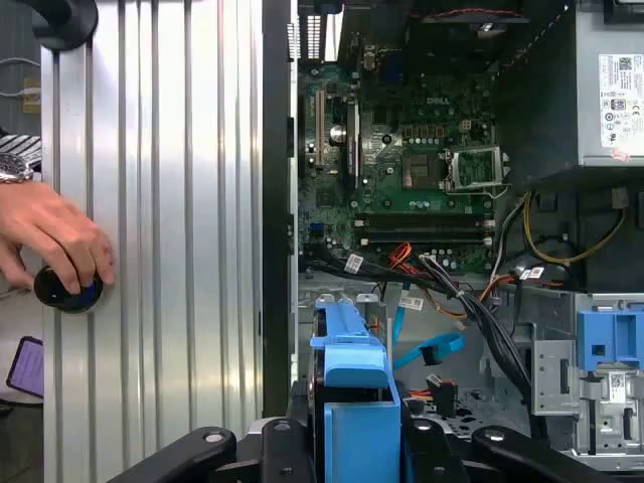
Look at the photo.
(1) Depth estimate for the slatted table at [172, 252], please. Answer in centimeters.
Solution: Approx. 47.9cm
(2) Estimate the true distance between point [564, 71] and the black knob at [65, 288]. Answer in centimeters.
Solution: Approx. 52.5cm
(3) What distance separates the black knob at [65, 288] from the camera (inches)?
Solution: Approx. 16.4in
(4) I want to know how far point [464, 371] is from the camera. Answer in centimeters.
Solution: Approx. 48.1cm
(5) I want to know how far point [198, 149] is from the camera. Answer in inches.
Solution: Approx. 18.9in
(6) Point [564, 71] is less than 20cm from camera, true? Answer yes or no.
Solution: No
